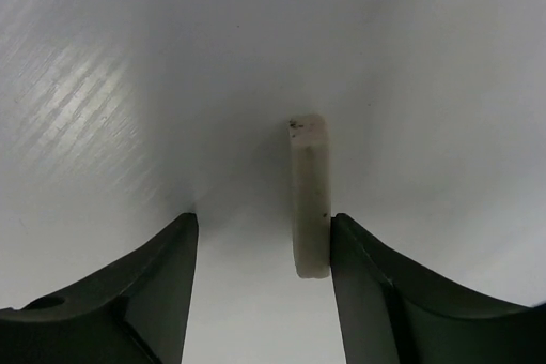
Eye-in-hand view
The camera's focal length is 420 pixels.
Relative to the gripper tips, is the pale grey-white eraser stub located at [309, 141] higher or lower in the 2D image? Higher.
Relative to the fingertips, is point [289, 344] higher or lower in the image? Lower.
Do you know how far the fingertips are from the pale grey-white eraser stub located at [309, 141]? About 3.9 centimetres.
